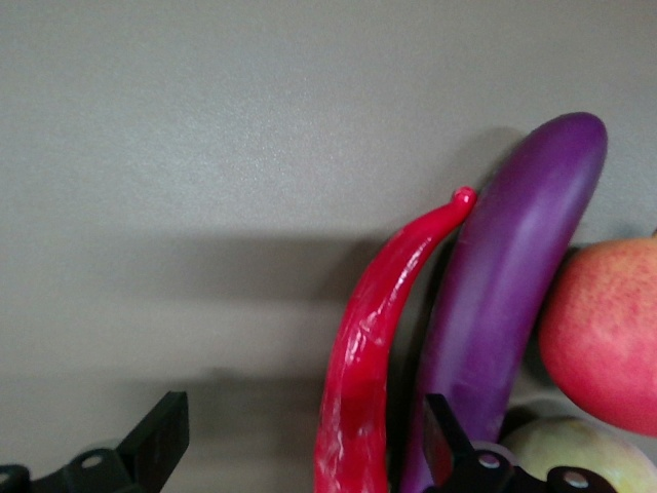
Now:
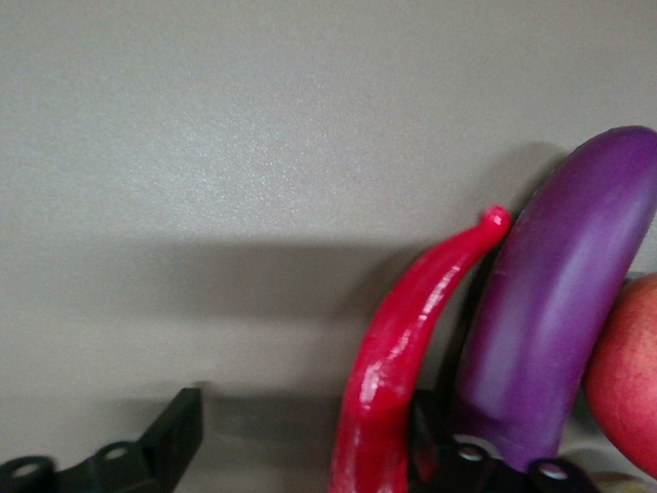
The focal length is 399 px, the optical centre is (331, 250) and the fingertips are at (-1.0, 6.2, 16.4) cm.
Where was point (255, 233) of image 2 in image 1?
[250, 210]
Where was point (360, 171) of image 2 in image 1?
[342, 154]
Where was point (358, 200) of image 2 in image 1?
[341, 180]
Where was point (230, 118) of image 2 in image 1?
[227, 108]
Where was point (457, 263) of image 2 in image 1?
[429, 235]
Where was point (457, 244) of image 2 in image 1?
[428, 220]
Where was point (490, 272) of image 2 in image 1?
[455, 242]
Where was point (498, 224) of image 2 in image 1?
[465, 202]
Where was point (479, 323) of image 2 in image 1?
[445, 286]
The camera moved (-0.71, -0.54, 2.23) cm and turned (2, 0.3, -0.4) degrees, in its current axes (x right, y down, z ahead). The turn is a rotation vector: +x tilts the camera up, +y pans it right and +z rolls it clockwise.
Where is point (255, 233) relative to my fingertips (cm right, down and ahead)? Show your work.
In image 1: (250, 210)
Lens distortion: small, but the parallax is too slight for a reliable depth
Estimated depth ≈ 15.1 cm
Right of the camera = (x - centre x) × depth / focal length = (255 - 331) × 15.1 / 399 = -2.9 cm
Down from the camera = (y - centre y) × depth / focal length = (233 - 250) × 15.1 / 399 = -0.6 cm
From the fingertips = (right, down, depth) - fingertips = (-2.9, -0.6, 15.1) - (-1.0, 6.2, 16.4) = (-1.9, -6.8, -1.3) cm
Would closing now pinch that exact spot? no
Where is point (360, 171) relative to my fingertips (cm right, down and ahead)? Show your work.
In image 1: (342, 154)
Lens distortion: small
Without the rotation = (342, 154) rotated by (-2, -0.3, 0.4) degrees = (340, 169)
Shift in x = 340 - 360 = -20 px
Pixels from centre = 340 - 331 = 9 px
Depth = (focal length × move right - pixels from centre × move ahead) / shift = (399 × (-0.71) - 9 × 2.23) / (-20) = (-283.29 - 20.07) / (-20) = -303.36 / (-20) = 15.2 cm
Right of the camera = (x - centre x) × depth / focal length = (360 - 331) × 15.2 / 399 = 1.1 cm
Down from the camera = (y - centre y) × depth / focal length = (171 - 250) × 15.2 / 399 = -3.0 cm
From the fingertips = (right, down, depth) - fingertips = (1.1, -3.0, 15.2) - (-1.0, 6.2, 16.4) = (2.1, -9.2, -1.2) cm
Would closing now pinch that exact spot? no
